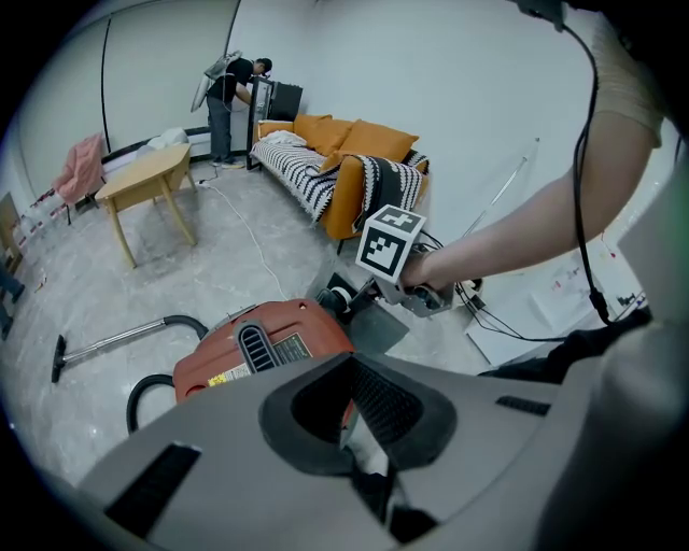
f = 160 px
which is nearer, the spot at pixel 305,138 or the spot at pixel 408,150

The spot at pixel 408,150 sits closer.

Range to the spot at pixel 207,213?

Maybe 93.1cm.

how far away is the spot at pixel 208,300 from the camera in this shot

Close to 58.6cm.

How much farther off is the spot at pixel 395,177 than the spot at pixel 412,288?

Something like 45.0cm.

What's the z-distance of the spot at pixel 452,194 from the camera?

It's 89.4cm away.

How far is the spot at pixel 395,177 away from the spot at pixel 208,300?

Best guess: 101.3cm.

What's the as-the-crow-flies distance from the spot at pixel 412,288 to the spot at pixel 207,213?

140.5cm or so.

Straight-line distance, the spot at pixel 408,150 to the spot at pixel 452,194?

My estimate is 39.7cm.

